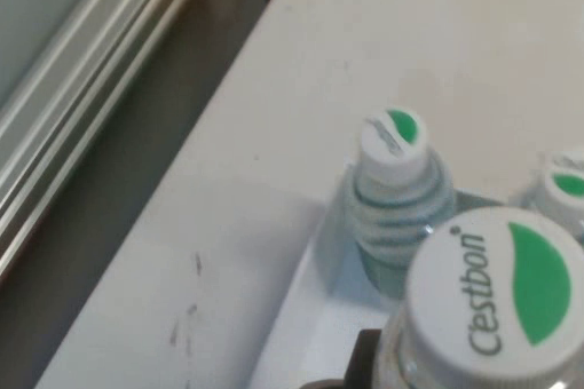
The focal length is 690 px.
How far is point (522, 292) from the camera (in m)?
0.127
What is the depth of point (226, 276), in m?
0.499
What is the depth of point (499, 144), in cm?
51.8
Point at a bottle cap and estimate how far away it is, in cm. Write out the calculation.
Pixel: (499, 314)
Edges: (414, 262), (583, 346)
Span in the image = sqrt((583 - 414)^2 + (346 - 262)^2) = 189 px
Real span: about 3.4 cm
Depth = focal length * real span / span in the image = 690 * 3.4 / 189 = 12.4 cm
